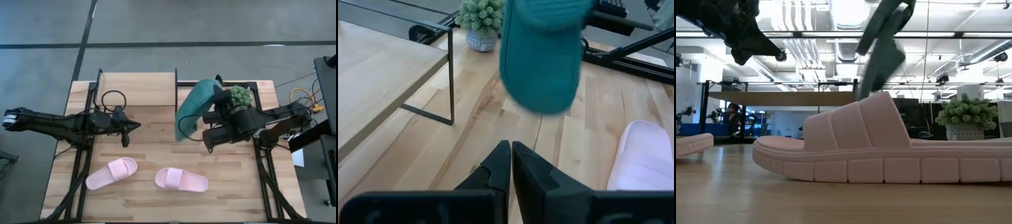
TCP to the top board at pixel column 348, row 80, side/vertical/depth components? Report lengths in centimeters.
left 16.1 centimeters, up 1.7 centimeters, forward 11.0 centimeters
